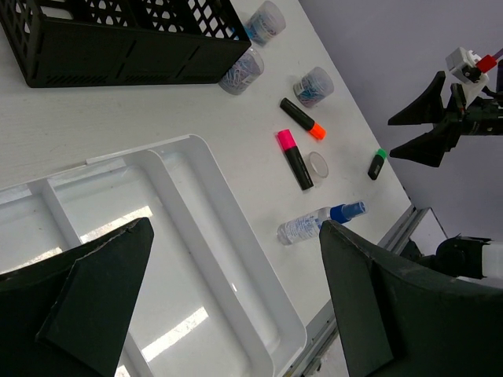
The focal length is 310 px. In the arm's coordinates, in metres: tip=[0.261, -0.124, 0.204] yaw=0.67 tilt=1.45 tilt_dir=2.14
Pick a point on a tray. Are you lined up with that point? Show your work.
Tray: pixel (215, 314)
Where the gripper would land if lowered straight down: (116, 291)
Error right in the picture ≈ 0.107 m
Error up in the picture ≈ -0.008 m
Picture right, in the arm's axes = (cos(yaw), sin(yaw)) = (cos(0.67), sin(0.67)) = (0.784, 0.621)
Picture up, in the arm's axes = (-sin(yaw), cos(yaw)) = (-0.621, 0.784)
Move = error right × picture right + error up × picture up = 0.107 × (0.784, 0.621) + (-0.008) × (-0.621, 0.784) = (0.089, 0.060) m
Goal = tip + move = (0.261, -0.124) + (0.089, 0.060) = (0.350, -0.064) m
Distance to move = √(0.089² + 0.060²) = 0.107 m
Lined up (within 0.02 m)? 0.107 ≥ 0.02, so no
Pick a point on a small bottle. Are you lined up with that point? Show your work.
Small bottle: pixel (302, 228)
Where the gripper would land if lowered straight down: (116, 291)
Error right in the picture ≈ 0.206 m
Error up in the picture ≈ 0.102 m
Picture right, in the arm's axes = (cos(yaw), sin(yaw)) = (cos(0.67), sin(0.67)) = (0.784, 0.621)
Picture up, in the arm's axes = (-sin(yaw), cos(yaw)) = (-0.621, 0.784)
Move = error right × picture right + error up × picture up = 0.206 × (0.784, 0.621) + 0.102 × (-0.621, 0.784) = (0.098, 0.208) m
Goal = tip + move = (0.261, -0.124) + (0.098, 0.208) = (0.359, 0.084) m
Distance to move = √(0.098² + 0.208²) = 0.230 m
Lined up (within 0.02 m)? 0.230 ≥ 0.02, so no
